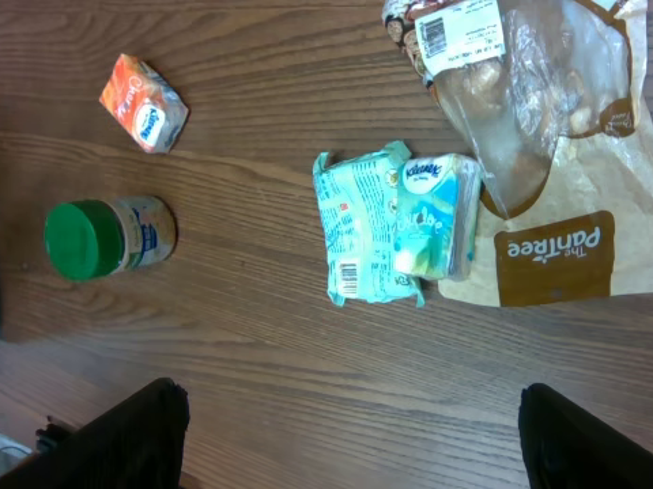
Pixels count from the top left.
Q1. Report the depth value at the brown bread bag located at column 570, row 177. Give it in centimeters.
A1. 24.8cm

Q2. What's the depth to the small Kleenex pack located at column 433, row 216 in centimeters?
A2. 25.9cm

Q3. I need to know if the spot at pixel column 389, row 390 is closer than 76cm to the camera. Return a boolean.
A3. true

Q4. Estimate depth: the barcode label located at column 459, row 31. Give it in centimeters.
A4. 25.2cm

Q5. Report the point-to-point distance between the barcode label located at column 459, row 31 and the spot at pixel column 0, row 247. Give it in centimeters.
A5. 60.1cm

